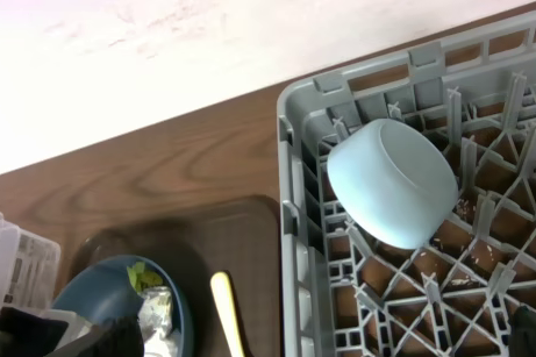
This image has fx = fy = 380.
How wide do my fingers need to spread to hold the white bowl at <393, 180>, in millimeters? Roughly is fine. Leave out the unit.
102

